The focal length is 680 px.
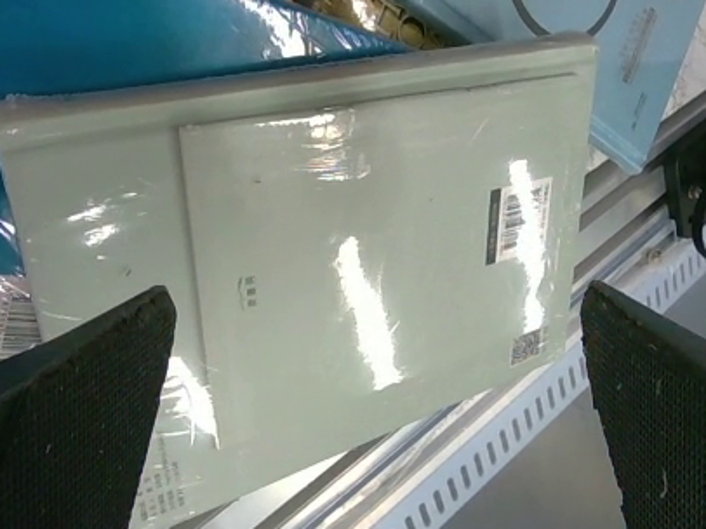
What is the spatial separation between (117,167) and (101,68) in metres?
0.030

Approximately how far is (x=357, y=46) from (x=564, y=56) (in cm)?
8.4

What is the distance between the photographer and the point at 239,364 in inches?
9.19

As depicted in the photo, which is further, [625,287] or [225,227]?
[625,287]

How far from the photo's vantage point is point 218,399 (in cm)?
23.5

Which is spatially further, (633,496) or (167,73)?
(167,73)

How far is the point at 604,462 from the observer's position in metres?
0.487

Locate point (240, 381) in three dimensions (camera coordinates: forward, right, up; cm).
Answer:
(23.7, -3.8, -4.0)

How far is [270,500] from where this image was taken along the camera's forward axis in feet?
1.060

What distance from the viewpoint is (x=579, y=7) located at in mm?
318

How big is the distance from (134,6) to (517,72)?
13.5 centimetres

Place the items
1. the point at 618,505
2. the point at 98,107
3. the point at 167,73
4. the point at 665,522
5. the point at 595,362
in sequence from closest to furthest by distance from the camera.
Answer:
the point at 665,522 < the point at 595,362 < the point at 98,107 < the point at 167,73 < the point at 618,505

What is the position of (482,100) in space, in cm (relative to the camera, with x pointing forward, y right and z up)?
(24.0, 4.7, 5.9)

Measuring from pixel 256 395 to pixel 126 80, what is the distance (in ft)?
0.372

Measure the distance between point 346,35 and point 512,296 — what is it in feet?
0.429

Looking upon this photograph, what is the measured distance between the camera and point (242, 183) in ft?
0.681

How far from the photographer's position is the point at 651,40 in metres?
0.358

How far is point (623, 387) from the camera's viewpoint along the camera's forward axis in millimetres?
123

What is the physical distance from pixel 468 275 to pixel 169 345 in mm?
147

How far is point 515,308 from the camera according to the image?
11.56 inches

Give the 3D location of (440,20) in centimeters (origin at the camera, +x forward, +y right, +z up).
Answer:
(27.4, 3.6, 10.1)

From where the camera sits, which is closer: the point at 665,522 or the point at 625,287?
the point at 665,522

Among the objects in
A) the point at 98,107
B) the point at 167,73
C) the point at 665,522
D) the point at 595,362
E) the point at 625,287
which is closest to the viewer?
the point at 665,522
